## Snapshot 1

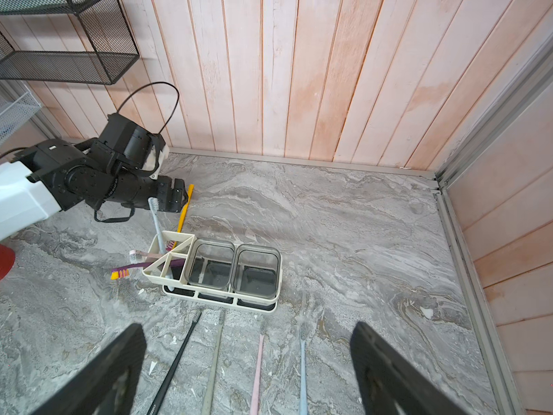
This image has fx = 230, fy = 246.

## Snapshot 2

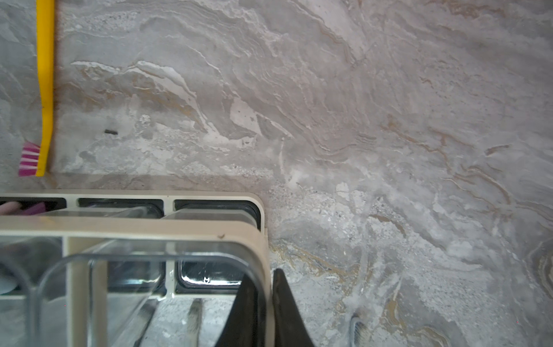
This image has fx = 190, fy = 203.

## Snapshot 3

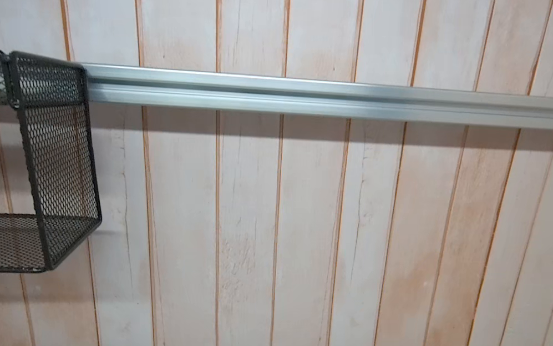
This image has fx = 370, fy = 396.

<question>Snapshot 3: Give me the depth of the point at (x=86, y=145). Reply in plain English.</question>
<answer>34.8cm, roughly.</answer>
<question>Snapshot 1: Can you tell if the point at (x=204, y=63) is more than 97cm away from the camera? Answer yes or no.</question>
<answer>no</answer>
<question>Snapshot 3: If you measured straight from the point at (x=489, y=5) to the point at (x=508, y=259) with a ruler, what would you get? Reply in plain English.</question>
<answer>Roughly 27.0cm.</answer>
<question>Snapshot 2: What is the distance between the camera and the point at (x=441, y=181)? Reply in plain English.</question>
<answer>That's 18.2cm.</answer>
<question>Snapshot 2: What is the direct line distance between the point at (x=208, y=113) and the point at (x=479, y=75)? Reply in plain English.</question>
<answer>I'd say 25.5cm.</answer>
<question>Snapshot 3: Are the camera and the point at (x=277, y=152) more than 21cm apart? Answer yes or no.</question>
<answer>yes</answer>
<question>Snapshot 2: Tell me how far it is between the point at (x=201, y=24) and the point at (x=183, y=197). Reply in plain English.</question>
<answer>approx 14.5cm</answer>
